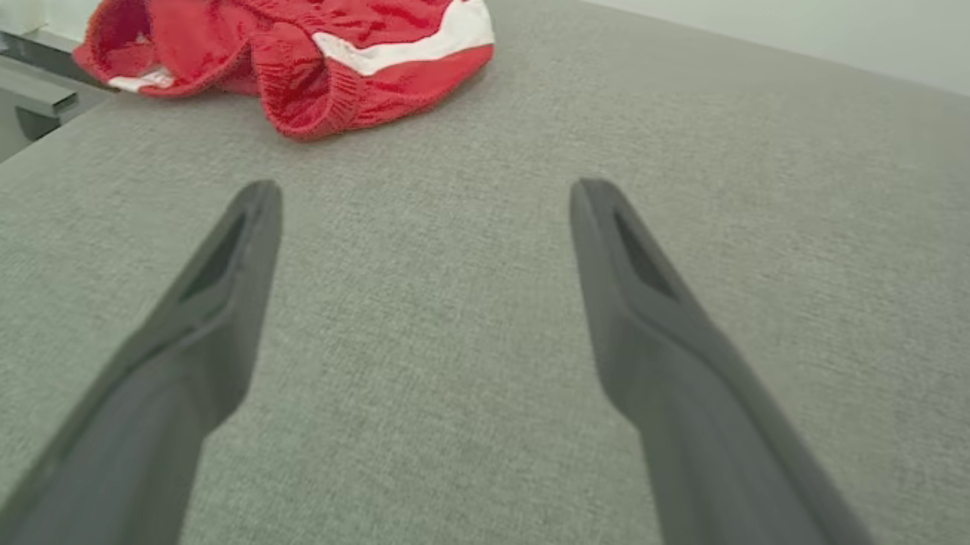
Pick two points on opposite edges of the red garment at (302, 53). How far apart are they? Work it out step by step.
Actual span ≈ 20.8 cm
Edge pixels: (88, 30), (472, 73)
Span in pixels = √((472 - 88)² + (73 - 30)²) = 386 px
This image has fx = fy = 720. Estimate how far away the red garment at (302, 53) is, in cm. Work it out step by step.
Distance from the camera = focal length · actual span / span in pixels = 720 · 20.8 / 386 = 38.8 cm
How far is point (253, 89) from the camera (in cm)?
37.2
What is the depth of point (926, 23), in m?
0.622
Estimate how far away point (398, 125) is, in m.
0.354
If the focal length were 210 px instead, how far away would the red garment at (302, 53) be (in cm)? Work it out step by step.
Distance from the camera = focal length · actual span / span in pixels = 210 · 20.8 / 386 = 11.3 cm
